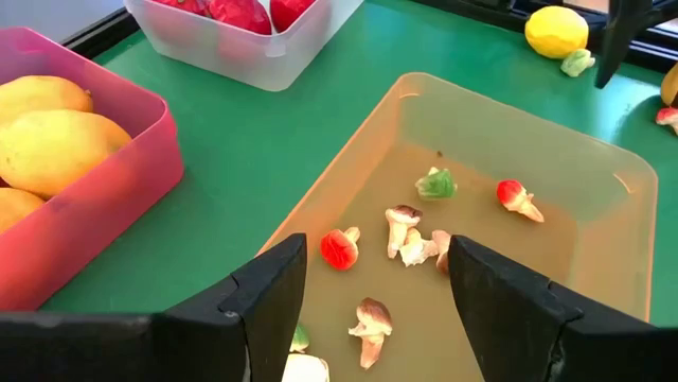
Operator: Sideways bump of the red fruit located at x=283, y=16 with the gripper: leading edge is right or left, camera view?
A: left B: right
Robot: A: left
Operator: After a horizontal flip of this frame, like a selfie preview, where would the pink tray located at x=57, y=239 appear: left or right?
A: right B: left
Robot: A: right
